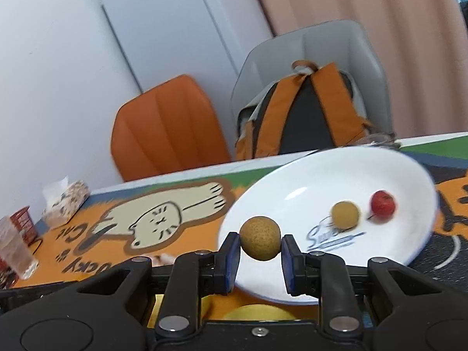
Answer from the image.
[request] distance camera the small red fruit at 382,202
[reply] 246 mm
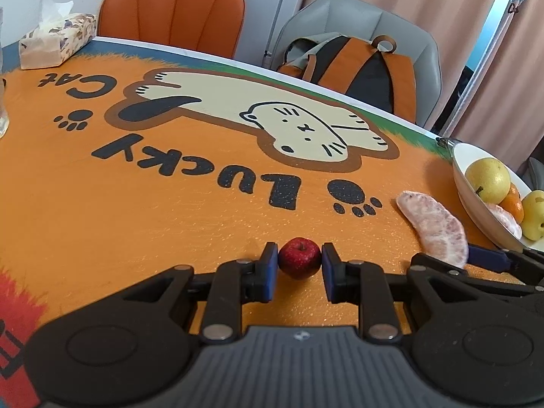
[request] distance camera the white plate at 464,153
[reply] 351 mm
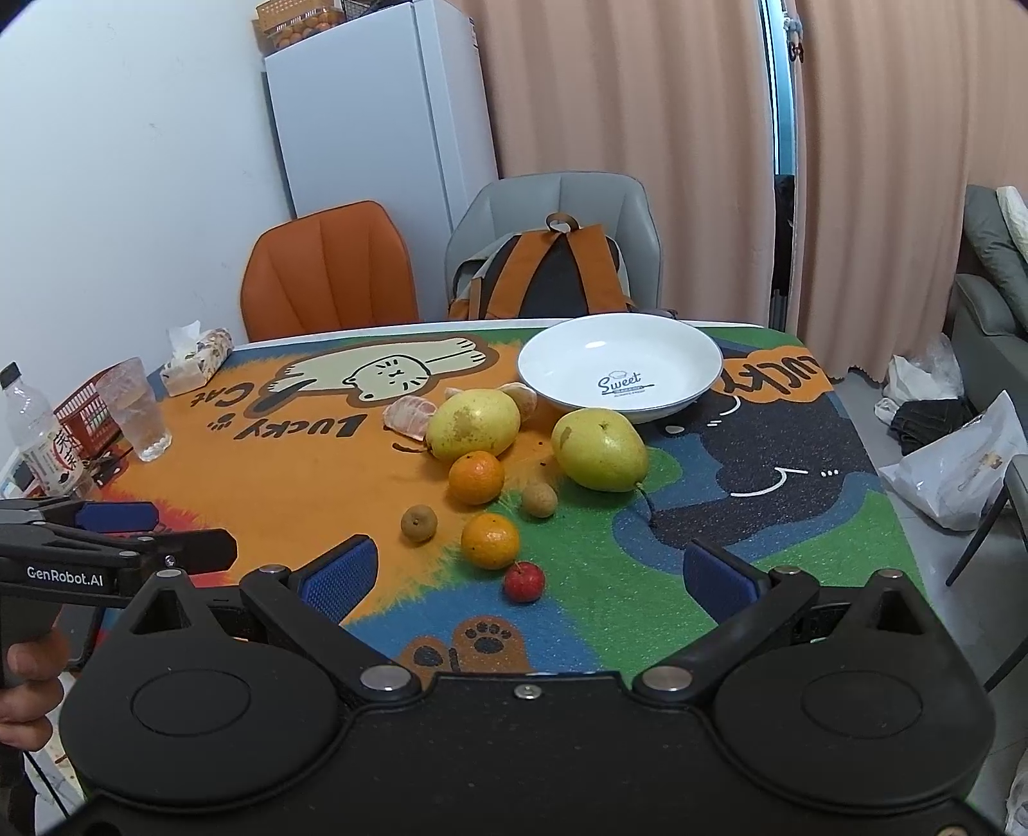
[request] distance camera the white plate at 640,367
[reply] 508 mm
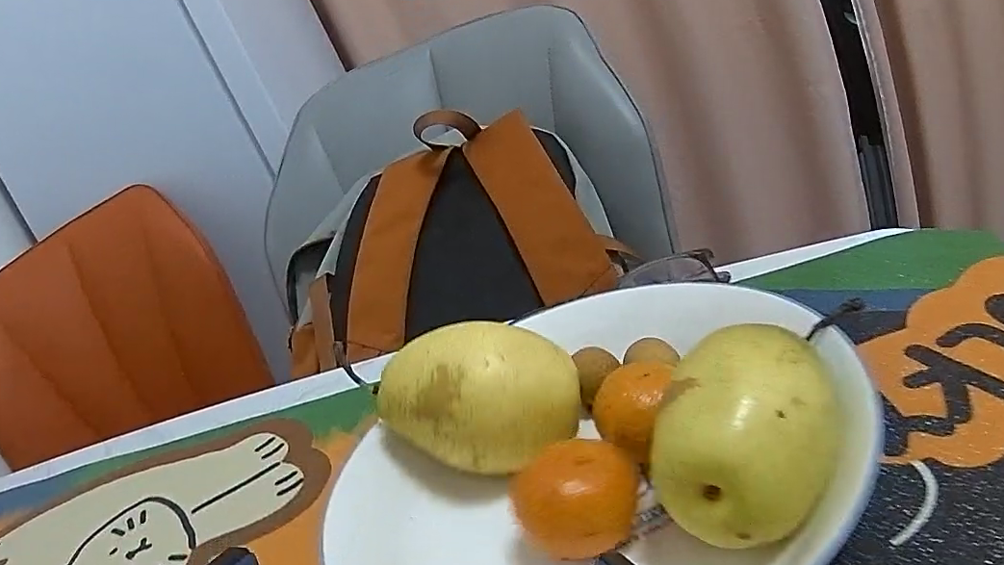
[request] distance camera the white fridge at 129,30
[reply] 929 mm
